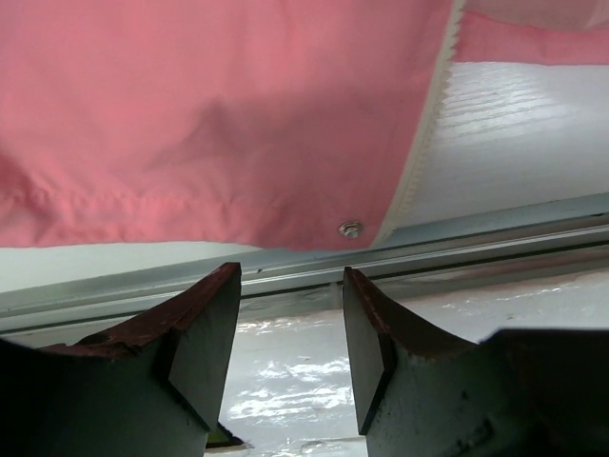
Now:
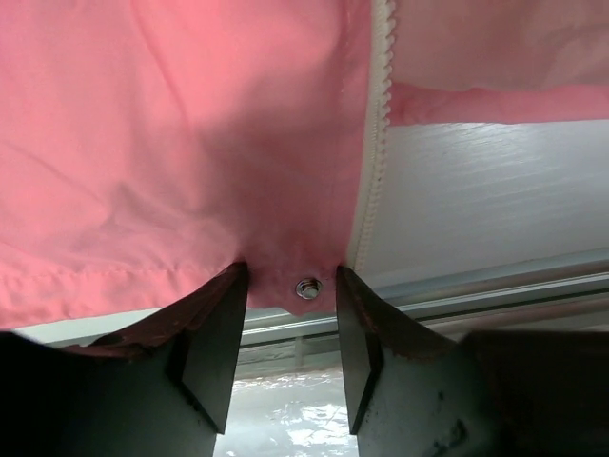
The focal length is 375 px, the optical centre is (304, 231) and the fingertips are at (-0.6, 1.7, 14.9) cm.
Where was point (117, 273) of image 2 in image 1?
[175, 201]
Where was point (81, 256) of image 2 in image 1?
[148, 178]
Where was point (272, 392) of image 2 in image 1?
[308, 332]
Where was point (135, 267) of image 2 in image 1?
[194, 196]
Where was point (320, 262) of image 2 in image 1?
[366, 206]
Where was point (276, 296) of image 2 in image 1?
[318, 237]
